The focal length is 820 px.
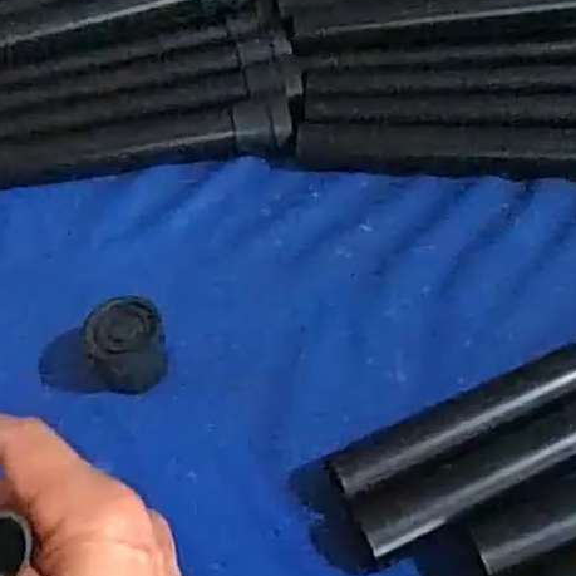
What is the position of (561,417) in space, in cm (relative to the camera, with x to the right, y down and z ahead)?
(11.5, 5.4, 34.2)

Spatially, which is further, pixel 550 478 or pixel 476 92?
pixel 476 92

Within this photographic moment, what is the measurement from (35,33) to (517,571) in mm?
432

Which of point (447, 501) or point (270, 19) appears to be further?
point (270, 19)

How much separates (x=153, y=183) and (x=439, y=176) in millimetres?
167

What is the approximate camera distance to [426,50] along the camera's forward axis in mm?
502

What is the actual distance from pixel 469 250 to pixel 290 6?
0.22 m

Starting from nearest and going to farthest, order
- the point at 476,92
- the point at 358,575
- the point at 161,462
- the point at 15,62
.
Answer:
the point at 358,575
the point at 161,462
the point at 476,92
the point at 15,62

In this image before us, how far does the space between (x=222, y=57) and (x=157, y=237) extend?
0.465ft

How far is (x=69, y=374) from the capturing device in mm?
400

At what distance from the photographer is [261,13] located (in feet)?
1.76

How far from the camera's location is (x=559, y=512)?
31.7 centimetres

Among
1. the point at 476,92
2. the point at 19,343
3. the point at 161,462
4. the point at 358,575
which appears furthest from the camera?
the point at 476,92

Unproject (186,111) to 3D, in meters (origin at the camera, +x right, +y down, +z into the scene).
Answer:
(-0.062, -0.108, 0.495)

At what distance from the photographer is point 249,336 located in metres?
0.41

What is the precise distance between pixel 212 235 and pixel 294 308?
0.229ft

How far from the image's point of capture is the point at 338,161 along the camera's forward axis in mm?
474

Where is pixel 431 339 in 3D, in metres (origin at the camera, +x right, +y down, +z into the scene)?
(0.069, 0.025, 0.392)

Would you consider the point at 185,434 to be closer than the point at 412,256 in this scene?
Yes

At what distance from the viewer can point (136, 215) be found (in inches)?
18.27

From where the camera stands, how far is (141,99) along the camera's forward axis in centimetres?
50.2

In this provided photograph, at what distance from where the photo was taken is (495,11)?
500mm

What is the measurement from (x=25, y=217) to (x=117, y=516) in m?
0.26
